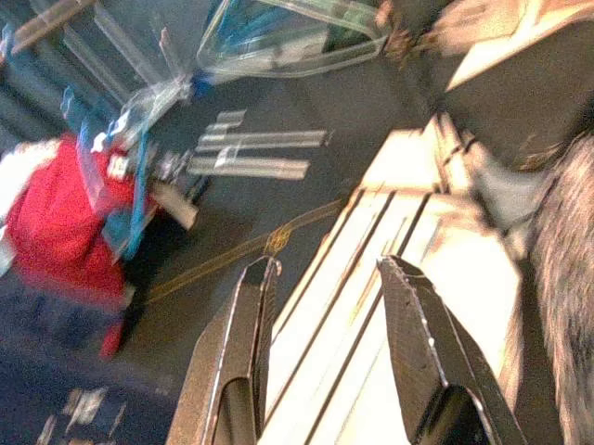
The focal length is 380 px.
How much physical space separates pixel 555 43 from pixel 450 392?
1048 millimetres

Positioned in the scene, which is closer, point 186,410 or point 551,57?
point 186,410

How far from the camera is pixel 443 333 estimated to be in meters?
0.076

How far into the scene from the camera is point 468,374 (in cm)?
6.8

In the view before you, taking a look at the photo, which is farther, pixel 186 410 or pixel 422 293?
pixel 422 293

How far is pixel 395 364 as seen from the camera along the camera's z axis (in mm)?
92

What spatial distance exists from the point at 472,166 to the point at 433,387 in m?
0.856

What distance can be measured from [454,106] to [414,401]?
925 mm

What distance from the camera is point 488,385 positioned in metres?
0.068

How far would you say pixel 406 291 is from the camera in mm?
88

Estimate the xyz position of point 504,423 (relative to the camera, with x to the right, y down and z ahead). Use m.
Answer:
(0.033, 0.033, 0.062)

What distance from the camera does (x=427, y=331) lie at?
0.250 feet

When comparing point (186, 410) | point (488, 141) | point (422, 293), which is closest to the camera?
point (186, 410)

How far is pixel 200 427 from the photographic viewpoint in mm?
63

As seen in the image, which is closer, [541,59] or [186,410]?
[186,410]

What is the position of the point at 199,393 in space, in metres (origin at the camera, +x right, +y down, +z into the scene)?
(-0.018, 0.031, 0.067)

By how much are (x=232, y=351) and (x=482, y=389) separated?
0.150 ft

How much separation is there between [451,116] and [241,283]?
2.929 feet

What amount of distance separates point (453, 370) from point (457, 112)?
35.76 inches

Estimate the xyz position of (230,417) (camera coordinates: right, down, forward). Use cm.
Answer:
(-1.2, 3.5, 6.7)

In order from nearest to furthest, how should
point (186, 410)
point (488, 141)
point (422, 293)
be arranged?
point (186, 410) < point (422, 293) < point (488, 141)

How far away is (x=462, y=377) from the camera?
67 millimetres

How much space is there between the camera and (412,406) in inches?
3.09
